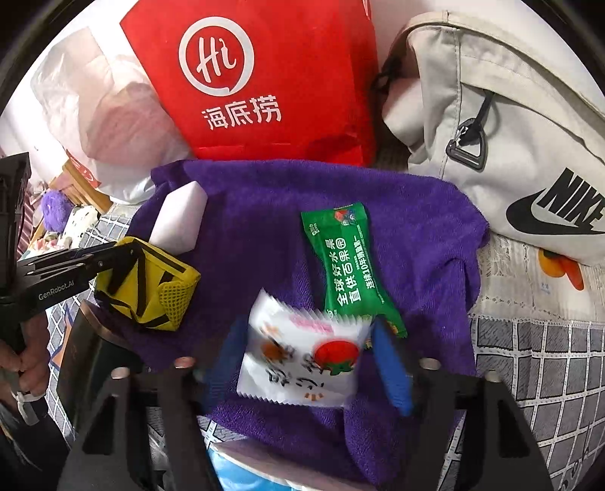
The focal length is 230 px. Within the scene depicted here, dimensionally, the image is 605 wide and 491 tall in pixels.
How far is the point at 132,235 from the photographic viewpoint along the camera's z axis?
8.54 inches

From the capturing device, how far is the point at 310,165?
0.20 metres

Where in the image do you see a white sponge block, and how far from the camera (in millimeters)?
(180, 221), 200 millimeters

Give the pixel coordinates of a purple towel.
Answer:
(265, 200)

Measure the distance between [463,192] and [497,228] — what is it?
0.164 feet

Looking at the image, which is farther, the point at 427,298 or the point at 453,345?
the point at 427,298

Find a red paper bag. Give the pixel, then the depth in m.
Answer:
(265, 76), 0.143 m

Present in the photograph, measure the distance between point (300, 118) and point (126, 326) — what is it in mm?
236

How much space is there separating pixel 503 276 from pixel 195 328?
0.26 m

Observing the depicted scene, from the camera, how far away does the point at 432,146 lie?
0.510 ft

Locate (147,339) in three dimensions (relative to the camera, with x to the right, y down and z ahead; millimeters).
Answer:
(-131, 67, 149)

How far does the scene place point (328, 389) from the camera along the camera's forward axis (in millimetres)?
100

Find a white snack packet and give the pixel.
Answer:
(303, 359)

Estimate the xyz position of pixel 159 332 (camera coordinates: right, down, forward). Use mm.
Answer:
(-129, 66, 166)

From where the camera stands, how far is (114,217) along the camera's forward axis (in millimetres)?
312

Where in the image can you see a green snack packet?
(348, 268)

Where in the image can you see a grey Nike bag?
(510, 125)

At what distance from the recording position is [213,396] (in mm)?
63

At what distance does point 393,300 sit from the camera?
0.491 feet

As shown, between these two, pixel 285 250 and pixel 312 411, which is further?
pixel 285 250

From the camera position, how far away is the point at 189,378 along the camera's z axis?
6.3 cm

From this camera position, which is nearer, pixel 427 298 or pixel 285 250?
pixel 427 298

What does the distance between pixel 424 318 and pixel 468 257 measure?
0.05 m
